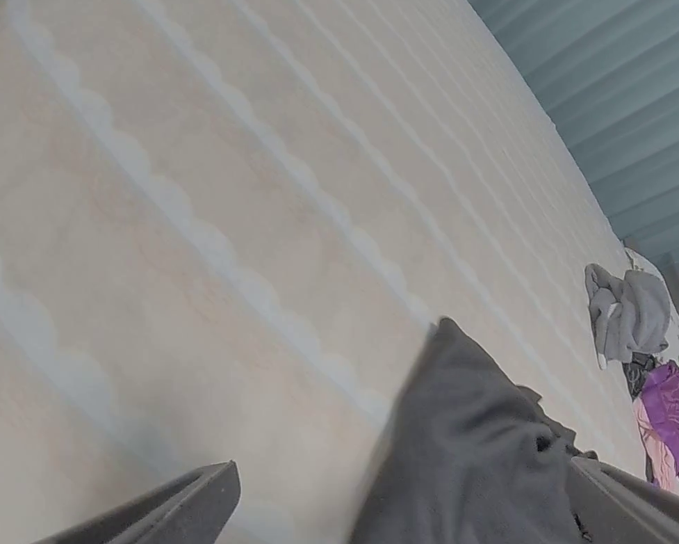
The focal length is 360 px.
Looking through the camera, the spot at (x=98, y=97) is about 5.8 inches away.
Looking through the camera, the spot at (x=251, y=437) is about 5.4 inches away.
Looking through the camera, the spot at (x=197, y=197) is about 6.5 inches away.
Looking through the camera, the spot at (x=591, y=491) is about 2.5 inches away.
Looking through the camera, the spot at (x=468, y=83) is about 20.1 inches away.
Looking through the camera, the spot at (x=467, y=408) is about 7.5 inches away.
